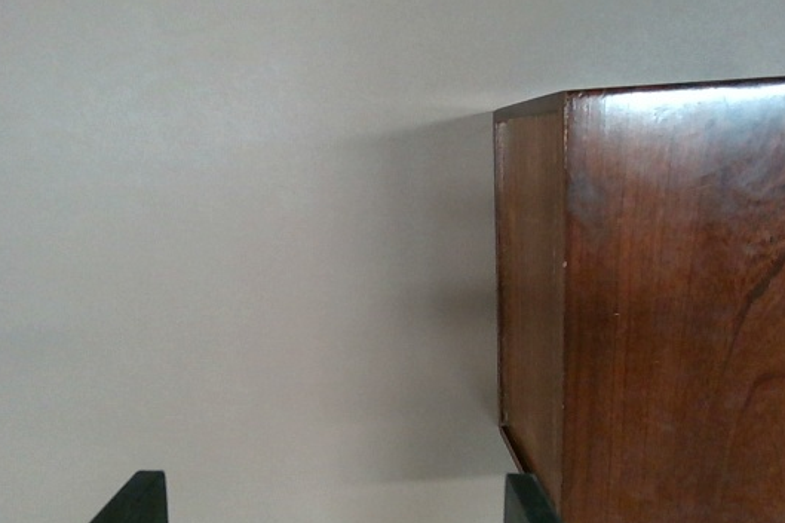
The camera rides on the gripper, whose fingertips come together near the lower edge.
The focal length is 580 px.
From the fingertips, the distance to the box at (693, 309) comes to 33.7 centimetres.
